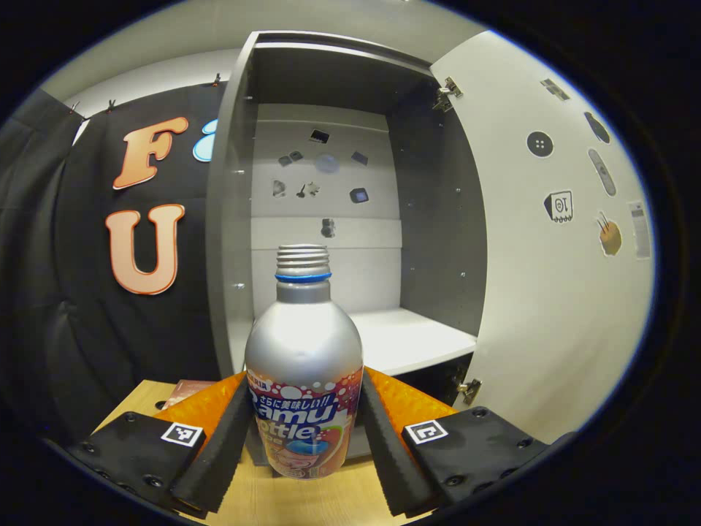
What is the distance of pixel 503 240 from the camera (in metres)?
0.285

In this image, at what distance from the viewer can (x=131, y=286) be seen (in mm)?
509

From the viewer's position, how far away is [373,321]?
0.477m

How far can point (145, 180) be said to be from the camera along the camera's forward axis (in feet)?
1.679

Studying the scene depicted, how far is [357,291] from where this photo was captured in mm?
551

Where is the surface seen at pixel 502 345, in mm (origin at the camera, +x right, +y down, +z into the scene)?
(232, 132, 275)

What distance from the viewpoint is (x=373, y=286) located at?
0.564 meters

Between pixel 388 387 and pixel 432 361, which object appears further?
pixel 432 361

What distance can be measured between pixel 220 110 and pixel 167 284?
62.7cm

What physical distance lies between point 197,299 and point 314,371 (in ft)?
2.195

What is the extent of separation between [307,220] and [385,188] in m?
0.225

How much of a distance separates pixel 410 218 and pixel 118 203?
91.3cm

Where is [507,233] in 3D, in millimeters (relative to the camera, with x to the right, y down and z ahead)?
(225, -47, 275)

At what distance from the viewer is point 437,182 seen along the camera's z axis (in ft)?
1.426

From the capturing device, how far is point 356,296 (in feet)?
1.810

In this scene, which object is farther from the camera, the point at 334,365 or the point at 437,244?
the point at 437,244

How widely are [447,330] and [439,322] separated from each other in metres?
0.051

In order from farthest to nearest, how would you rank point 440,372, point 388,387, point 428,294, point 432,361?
1. point 428,294
2. point 440,372
3. point 432,361
4. point 388,387

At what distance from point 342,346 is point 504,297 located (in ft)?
0.968

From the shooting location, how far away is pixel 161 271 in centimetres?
54.7

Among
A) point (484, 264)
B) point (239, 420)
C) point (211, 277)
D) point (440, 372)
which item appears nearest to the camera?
point (239, 420)

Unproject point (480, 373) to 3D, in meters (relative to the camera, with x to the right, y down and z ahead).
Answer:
(0.223, 0.198, 0.302)

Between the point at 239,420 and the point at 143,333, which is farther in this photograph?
the point at 143,333
